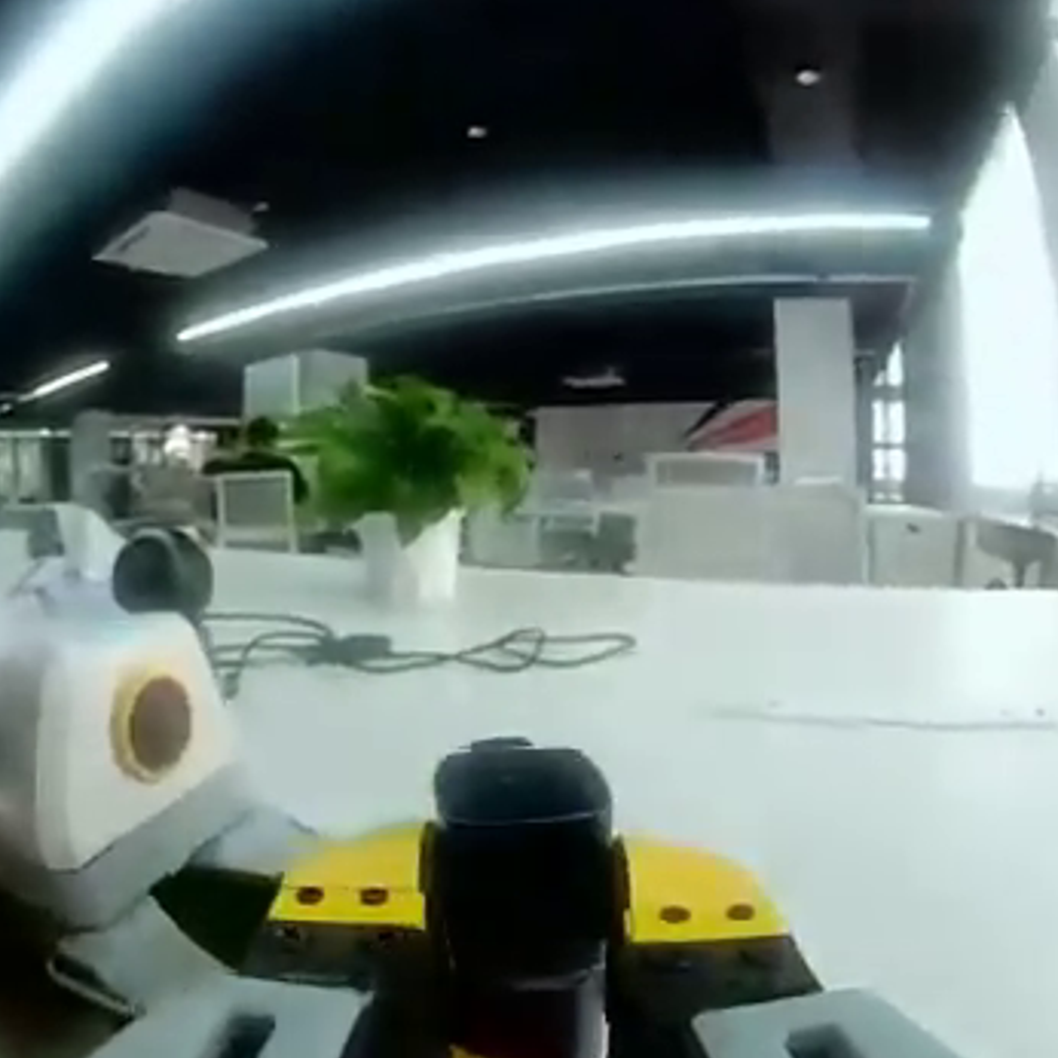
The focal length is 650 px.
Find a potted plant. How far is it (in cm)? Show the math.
Position in the image: (399, 460)
Edge pixels: (345, 528), (500, 419)
Apparent size = √((500 − 345)² + (528 − 419)²) = 189 px
Physical size ≈ 26.0 cm
Depth = focal length × physical size / apparent size = 650 × 26.0 / 189 = 89.4 cm
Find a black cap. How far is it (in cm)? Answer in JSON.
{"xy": [521, 848], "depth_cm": 9.0}
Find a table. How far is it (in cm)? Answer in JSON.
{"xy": [1010, 842], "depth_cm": 22.4}
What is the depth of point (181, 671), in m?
0.148
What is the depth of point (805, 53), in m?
2.026
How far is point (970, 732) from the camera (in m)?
0.356
